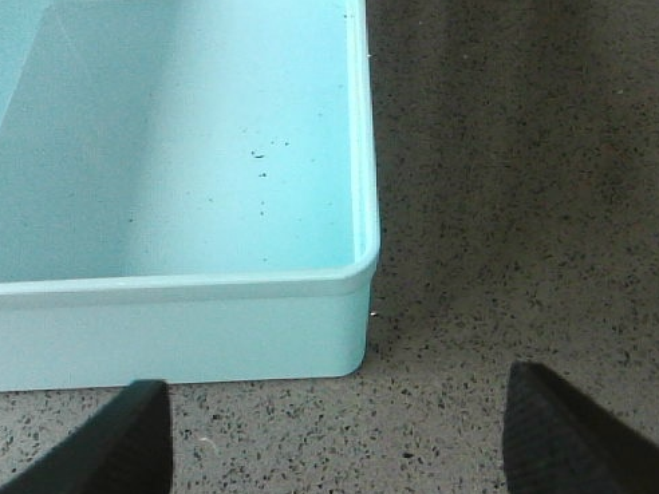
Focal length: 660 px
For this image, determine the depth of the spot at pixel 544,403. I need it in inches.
around 3.8in
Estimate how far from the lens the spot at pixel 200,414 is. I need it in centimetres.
around 29.8cm
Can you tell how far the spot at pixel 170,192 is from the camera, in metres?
around 0.372m
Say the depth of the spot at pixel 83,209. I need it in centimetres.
around 37.1cm
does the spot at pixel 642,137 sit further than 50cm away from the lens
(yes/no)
no
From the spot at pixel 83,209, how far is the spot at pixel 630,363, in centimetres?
around 29.2cm
